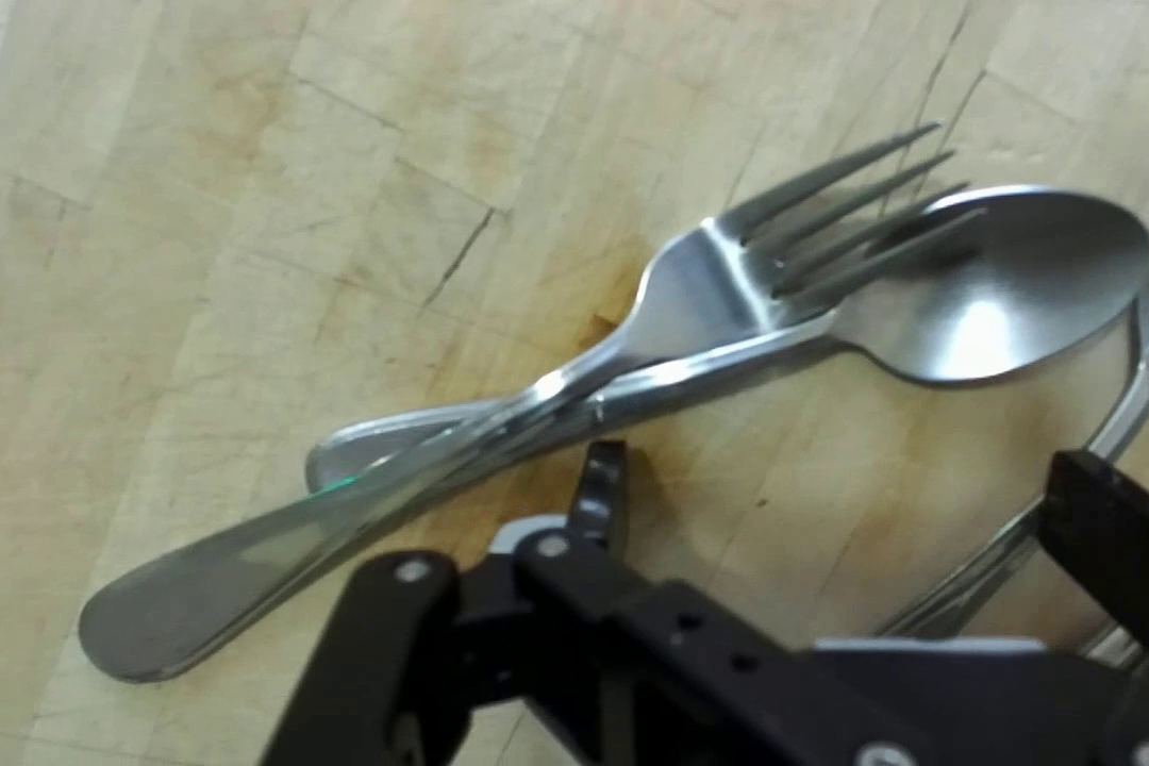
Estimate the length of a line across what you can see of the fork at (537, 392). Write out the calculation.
Actual size ≈ 17.2 cm
Edges: (83, 646), (810, 241)
Size in pixels = √((810 − 83)² + (646 − 241)²) = 832 px
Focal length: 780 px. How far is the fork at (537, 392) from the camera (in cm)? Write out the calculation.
Depth = focal length × actual size / size in pixels = 780 × 17.2 / 832 = 16.1 cm
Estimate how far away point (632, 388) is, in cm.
15.5
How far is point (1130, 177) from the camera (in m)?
0.156
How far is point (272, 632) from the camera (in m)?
0.167
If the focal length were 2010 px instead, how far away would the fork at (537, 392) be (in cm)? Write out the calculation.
Depth = focal length × actual size / size in pixels = 2010 × 17.2 / 832 = 41.6 cm
